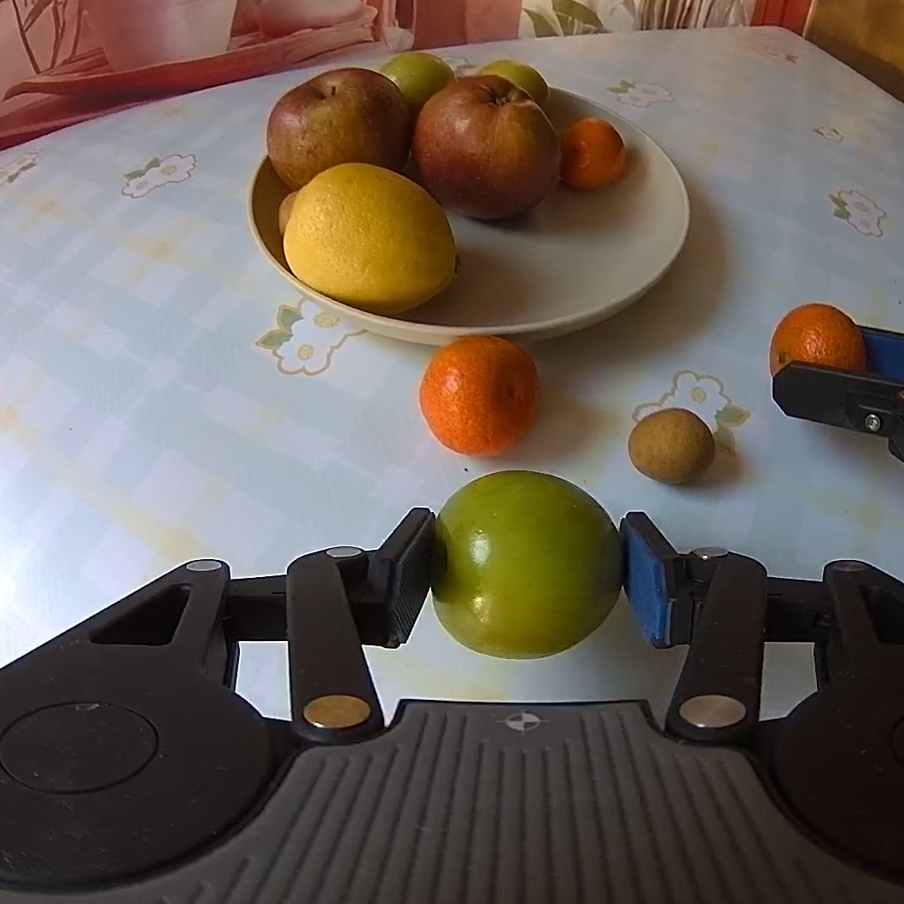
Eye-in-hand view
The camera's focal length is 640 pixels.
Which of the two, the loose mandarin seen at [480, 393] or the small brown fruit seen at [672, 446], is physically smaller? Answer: The small brown fruit
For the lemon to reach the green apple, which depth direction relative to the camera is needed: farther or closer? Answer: Closer
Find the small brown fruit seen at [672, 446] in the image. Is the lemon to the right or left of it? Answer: Left
